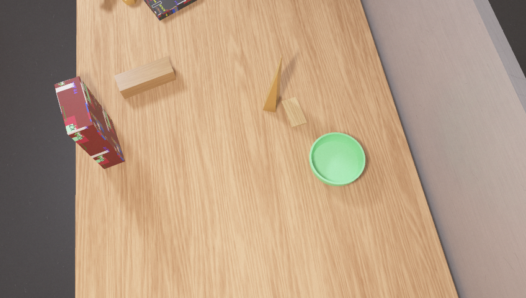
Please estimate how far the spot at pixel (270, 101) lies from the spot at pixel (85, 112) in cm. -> 33.6 cm
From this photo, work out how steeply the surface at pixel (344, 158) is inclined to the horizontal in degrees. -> 0°
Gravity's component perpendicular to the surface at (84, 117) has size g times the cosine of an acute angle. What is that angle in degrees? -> 0°
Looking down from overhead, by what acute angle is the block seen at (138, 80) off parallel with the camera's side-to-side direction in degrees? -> 24°
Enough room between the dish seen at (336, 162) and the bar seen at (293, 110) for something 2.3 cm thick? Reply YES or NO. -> YES
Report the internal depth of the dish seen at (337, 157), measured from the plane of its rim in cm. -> 2.5 cm
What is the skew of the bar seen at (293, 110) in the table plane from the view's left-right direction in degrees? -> 71°
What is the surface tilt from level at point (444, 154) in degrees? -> 90°
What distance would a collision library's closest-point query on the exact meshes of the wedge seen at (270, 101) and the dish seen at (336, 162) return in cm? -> 10.7 cm
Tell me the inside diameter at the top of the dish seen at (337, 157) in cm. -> 9.8 cm
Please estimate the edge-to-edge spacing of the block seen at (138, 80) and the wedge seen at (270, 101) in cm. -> 19.6 cm
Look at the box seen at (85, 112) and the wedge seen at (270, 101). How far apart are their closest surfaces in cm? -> 29.2 cm
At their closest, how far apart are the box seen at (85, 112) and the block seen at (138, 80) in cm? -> 5.3 cm
